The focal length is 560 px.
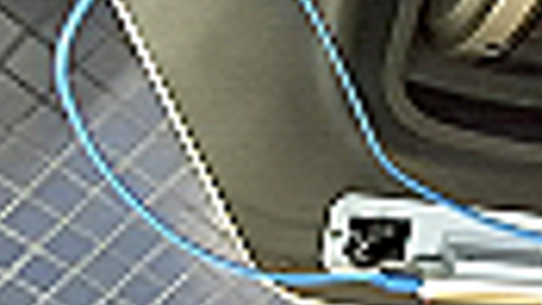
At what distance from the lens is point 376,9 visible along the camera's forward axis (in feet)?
0.986

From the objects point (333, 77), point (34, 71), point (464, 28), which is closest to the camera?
point (464, 28)

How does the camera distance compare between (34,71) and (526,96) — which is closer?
(526,96)

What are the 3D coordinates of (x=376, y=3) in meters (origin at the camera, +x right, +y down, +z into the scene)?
(0.057, -0.081, 0.300)

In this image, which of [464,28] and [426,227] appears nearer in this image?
[464,28]

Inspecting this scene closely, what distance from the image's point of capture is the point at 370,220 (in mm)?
340

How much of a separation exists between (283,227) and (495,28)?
0.561 feet

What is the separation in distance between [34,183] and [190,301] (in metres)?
0.235

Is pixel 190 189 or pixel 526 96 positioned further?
pixel 190 189

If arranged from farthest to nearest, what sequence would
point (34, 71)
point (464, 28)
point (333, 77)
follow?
point (34, 71), point (333, 77), point (464, 28)

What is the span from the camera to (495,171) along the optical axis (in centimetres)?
33.8

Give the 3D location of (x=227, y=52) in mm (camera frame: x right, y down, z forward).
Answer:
(-22, -53, 309)

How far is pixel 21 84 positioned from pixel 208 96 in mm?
380

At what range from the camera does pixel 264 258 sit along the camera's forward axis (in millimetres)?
345

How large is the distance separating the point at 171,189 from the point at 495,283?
43.9 cm

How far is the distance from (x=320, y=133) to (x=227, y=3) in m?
0.087

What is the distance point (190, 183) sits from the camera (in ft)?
2.230

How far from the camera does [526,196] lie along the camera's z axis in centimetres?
34.6

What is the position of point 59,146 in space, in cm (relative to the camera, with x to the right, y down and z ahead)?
(-22.6, -0.6, 65.0)

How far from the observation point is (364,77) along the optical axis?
0.315 metres

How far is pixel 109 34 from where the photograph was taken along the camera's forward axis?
61.2cm

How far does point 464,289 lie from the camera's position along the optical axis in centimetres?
32.1

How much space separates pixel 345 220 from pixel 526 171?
0.401 ft
